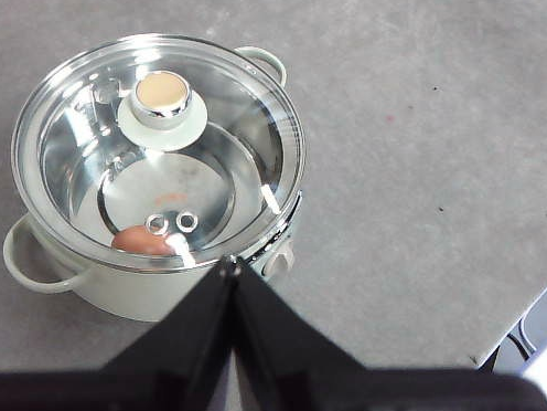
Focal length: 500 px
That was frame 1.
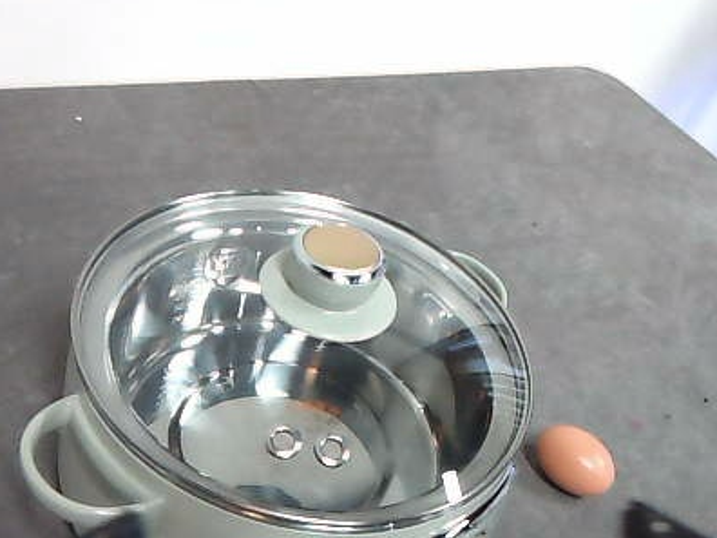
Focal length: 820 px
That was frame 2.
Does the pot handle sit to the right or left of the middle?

left

